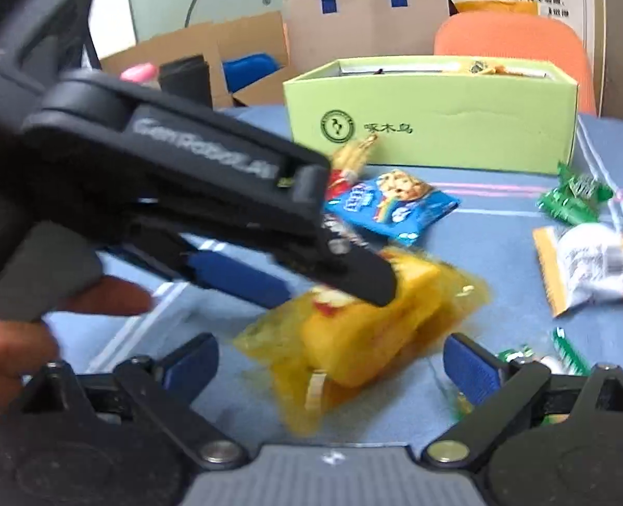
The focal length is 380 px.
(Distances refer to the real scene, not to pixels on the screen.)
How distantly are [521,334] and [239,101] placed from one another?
695mm

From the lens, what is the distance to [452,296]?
0.586 feet

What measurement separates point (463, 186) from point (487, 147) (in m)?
0.049

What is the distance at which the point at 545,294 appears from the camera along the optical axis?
0.632 feet

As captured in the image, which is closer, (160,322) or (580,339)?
(580,339)

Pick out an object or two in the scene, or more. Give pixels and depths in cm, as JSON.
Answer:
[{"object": "yellow bread packet", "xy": [361, 331], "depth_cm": 14.9}, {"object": "green-edged sachet", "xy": [567, 357], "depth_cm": 15.0}]

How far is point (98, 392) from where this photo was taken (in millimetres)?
79

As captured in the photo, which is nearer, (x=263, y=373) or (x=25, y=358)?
(x=25, y=358)

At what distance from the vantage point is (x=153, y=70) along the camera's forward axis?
587 millimetres

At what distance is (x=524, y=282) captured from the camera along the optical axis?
20.5 cm

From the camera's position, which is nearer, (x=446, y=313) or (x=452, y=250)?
(x=446, y=313)

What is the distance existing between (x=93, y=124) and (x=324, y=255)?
0.260ft

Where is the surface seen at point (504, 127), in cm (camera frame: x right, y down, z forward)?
(17.0, -11.2, 30.3)

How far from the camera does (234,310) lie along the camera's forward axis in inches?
9.00

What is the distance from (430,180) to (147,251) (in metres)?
0.257

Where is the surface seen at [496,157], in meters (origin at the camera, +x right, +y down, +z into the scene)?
(0.170, -0.088, 0.323)

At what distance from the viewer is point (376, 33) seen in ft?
2.753

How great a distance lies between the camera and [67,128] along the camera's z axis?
0.241ft
